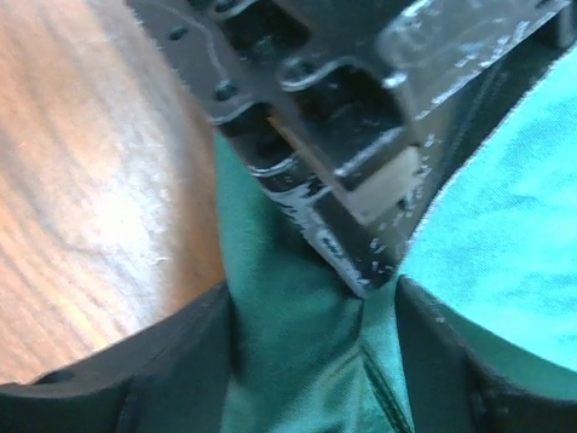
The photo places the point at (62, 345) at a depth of 6.1 inches.
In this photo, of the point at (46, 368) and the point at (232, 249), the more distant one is the point at (46, 368).
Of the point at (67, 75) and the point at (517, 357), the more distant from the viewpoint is the point at (67, 75).
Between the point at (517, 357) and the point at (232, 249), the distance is 3.1 inches.
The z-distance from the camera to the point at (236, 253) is 5.2 inches.
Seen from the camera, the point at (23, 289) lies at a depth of 5.9 inches.
